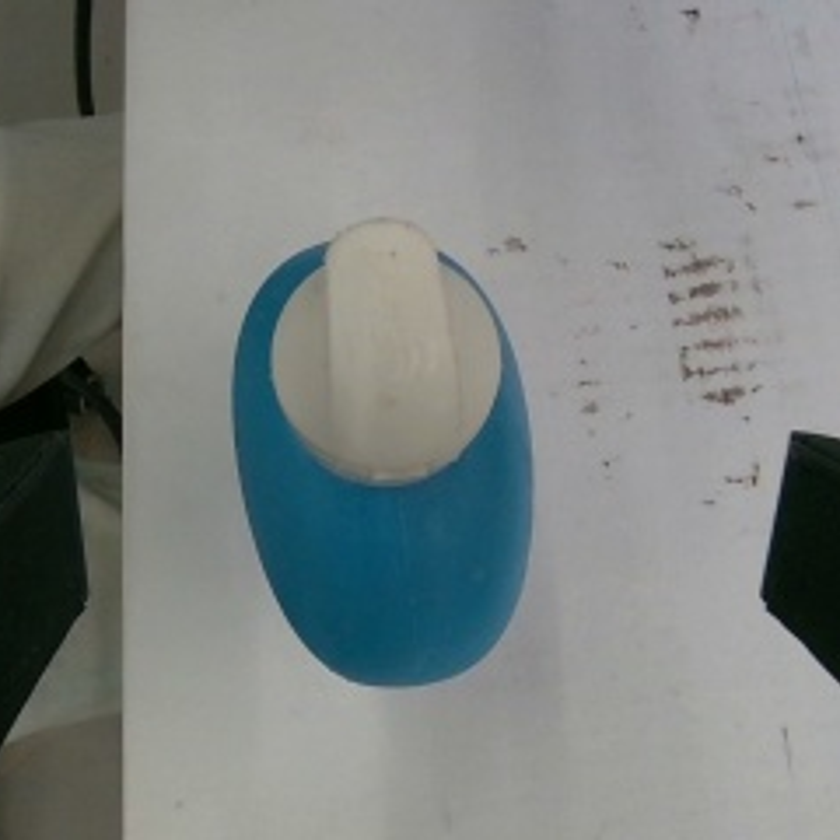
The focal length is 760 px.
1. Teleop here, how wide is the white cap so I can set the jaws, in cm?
3.2
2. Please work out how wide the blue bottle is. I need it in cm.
5.1
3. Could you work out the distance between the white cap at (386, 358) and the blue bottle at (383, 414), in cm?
0.8
